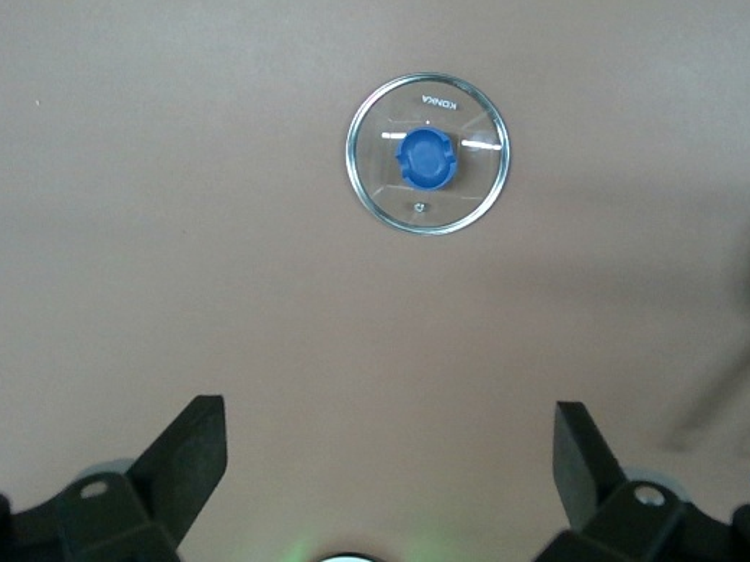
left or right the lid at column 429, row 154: right
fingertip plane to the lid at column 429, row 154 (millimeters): 389
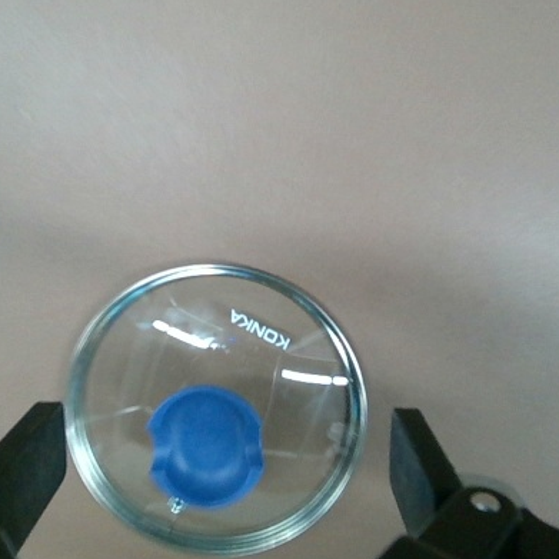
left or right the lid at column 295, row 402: right
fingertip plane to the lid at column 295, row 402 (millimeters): 156
